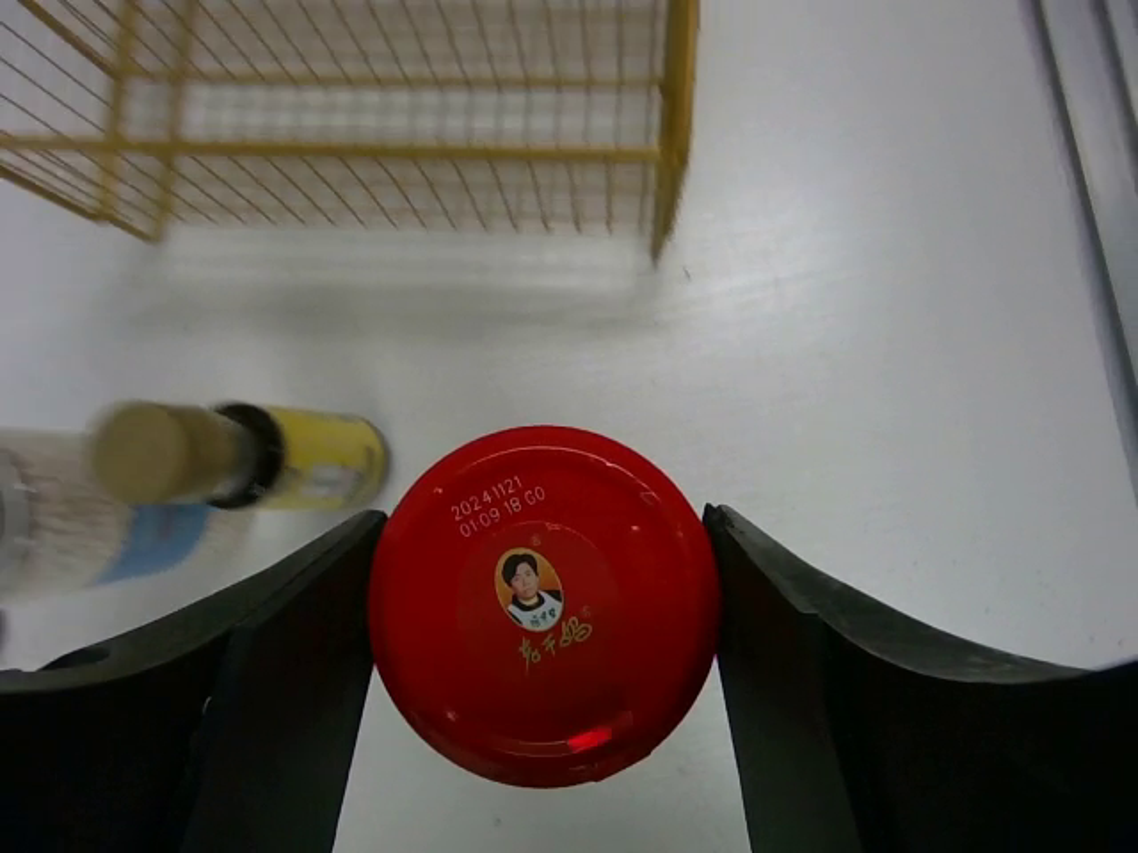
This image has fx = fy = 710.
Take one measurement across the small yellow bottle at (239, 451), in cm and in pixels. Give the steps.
True span ≈ 3.4 cm
Edges: (238, 507), (240, 404)
Span in pixels = sqrt((240 - 238)^2 + (507 - 404)^2) = 103 px
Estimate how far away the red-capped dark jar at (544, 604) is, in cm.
11.7
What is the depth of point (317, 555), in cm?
11.4
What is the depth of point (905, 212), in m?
0.327
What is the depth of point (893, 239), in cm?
32.7
